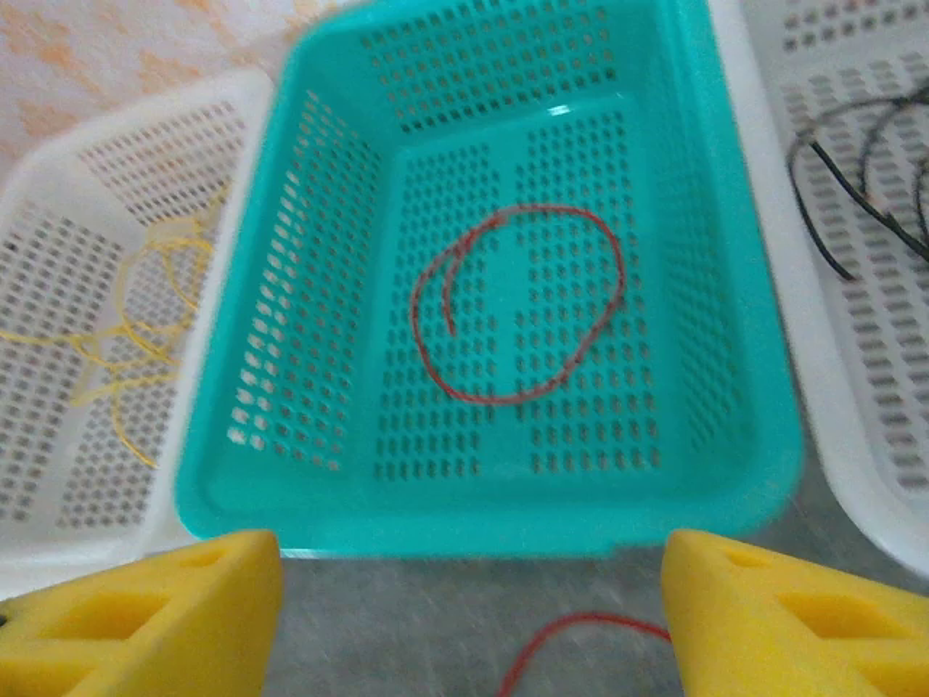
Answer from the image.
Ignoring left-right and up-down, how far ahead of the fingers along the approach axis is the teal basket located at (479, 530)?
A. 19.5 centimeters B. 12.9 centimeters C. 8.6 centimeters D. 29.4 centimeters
C. 8.6 centimeters
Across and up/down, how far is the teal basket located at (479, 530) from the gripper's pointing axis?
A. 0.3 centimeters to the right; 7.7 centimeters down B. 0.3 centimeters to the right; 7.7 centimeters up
A. 0.3 centimeters to the right; 7.7 centimeters down
